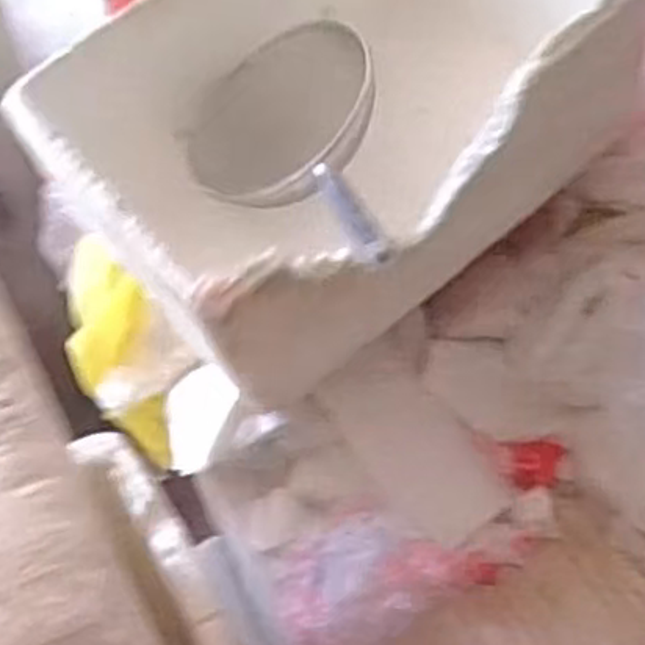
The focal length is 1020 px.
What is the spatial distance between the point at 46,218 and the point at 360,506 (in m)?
0.58

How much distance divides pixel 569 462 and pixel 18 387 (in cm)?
66.1

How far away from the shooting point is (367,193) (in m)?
1.06

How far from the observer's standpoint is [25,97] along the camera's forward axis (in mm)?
942

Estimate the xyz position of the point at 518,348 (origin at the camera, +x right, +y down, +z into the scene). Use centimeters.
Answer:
(19.6, 2.6, 101.5)

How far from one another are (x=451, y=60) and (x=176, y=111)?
0.29 metres

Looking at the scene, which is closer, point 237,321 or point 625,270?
point 237,321

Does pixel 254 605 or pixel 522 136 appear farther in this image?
pixel 254 605

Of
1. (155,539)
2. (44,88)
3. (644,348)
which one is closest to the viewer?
(155,539)

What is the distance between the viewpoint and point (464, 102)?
1039mm

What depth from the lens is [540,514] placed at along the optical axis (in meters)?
0.94

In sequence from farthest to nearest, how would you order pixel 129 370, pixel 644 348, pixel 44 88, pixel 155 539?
1. pixel 129 370
2. pixel 44 88
3. pixel 644 348
4. pixel 155 539

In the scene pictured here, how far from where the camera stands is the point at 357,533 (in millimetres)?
923

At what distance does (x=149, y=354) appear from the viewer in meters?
1.07

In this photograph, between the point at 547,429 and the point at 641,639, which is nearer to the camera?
the point at 641,639

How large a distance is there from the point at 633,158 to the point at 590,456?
28.6 centimetres

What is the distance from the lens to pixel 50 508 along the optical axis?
39.9cm

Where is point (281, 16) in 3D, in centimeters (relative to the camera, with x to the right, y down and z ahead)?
(-4.3, -31.5, 105.5)

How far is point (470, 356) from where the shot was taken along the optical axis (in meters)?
1.00

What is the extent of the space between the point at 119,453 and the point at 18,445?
400 mm

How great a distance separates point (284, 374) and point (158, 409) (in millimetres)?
208

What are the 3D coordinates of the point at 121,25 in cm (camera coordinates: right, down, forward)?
(-19.1, -28.2, 97.8)

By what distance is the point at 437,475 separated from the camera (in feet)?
3.10
